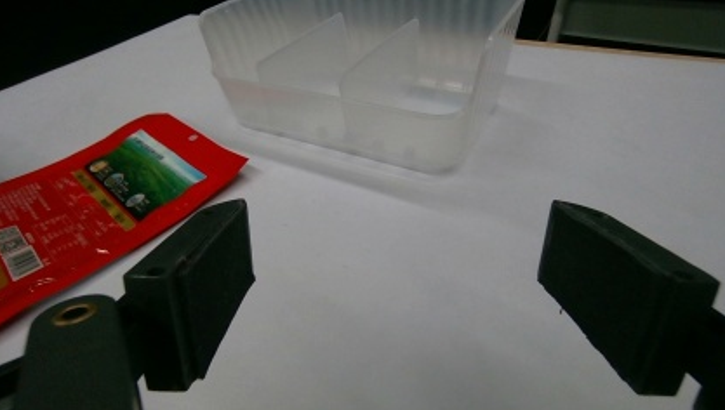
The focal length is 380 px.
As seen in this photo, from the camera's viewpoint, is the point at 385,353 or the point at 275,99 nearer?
the point at 385,353

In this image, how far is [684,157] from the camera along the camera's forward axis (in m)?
0.259

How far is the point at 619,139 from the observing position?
0.279 metres

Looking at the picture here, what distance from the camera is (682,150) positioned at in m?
0.265

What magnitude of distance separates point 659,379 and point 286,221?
20.9 centimetres

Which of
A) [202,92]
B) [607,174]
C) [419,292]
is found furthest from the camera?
[202,92]

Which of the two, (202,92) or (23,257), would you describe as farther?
(202,92)

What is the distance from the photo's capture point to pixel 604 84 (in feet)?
1.121

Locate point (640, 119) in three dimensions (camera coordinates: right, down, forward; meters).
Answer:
(0.220, -0.068, 0.297)

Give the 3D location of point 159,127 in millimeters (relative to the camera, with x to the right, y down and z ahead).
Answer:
(-182, -69, 336)

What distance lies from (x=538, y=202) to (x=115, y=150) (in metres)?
0.336

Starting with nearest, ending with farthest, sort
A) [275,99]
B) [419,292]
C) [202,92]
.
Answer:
[419,292]
[275,99]
[202,92]

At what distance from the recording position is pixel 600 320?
0.080m

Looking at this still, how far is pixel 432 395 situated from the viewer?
0.531ft

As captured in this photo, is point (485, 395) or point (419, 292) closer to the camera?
point (485, 395)

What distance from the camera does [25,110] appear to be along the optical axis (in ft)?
1.370

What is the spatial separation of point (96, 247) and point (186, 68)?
29.8cm

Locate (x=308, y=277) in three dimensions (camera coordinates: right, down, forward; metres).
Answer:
(-0.031, 0.041, 0.214)

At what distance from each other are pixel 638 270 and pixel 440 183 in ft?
0.633

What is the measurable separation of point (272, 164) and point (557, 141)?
0.719 ft

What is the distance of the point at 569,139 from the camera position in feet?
0.934

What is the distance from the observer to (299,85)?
1.098ft

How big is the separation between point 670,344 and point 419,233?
0.164 m
